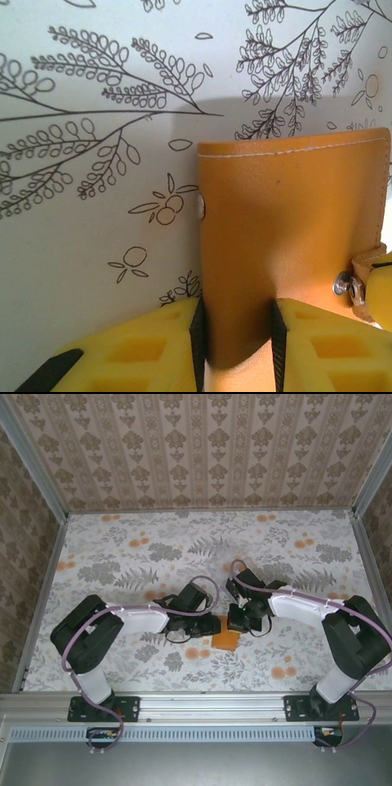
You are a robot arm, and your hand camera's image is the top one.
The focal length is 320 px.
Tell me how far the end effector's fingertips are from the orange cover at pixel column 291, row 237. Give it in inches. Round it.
About 1in
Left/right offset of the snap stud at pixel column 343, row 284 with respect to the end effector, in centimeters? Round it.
4cm to the right
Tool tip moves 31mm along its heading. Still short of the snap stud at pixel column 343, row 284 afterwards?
No
